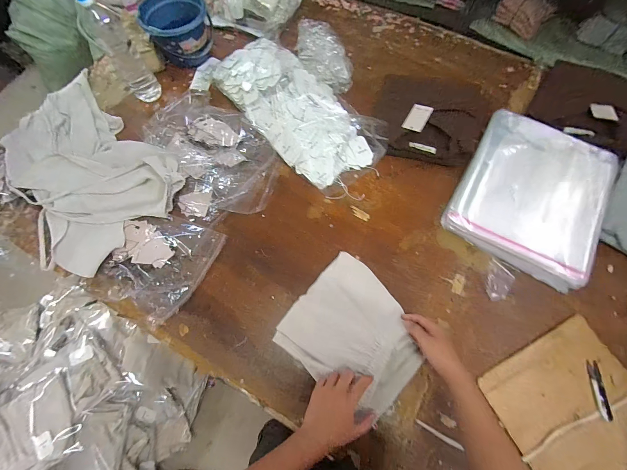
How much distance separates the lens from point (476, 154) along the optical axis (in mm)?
704

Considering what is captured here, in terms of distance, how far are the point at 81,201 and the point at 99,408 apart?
736 mm

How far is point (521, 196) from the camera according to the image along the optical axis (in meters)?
0.640

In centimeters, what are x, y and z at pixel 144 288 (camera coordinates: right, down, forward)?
(-38.3, 12.1, 60.9)

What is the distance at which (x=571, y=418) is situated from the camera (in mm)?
525

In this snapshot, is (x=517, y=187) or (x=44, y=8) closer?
(x=517, y=187)

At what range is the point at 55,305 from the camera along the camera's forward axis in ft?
4.151

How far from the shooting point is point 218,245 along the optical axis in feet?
2.077

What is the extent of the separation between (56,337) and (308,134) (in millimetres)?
1296

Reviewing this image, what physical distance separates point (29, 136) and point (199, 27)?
544 millimetres

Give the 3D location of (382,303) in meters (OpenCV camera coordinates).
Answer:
(0.147, 0.147, 0.574)

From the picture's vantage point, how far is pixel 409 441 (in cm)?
52.0

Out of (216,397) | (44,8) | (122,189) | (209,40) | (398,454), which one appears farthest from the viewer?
(44,8)

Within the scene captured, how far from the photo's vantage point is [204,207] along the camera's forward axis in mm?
700

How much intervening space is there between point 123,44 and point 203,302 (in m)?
0.654

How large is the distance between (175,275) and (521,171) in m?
0.859

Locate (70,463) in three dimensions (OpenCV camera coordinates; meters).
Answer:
(-0.779, 0.730, 0.858)

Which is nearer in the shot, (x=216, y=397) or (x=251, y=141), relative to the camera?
(x=251, y=141)

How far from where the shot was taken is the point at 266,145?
0.741 m

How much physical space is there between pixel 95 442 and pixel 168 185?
2.998 ft

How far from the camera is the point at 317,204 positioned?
2.286 feet

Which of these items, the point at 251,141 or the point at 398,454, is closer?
the point at 398,454

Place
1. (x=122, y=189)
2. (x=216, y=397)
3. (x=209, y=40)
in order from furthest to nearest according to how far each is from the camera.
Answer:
(x=216, y=397) > (x=209, y=40) > (x=122, y=189)
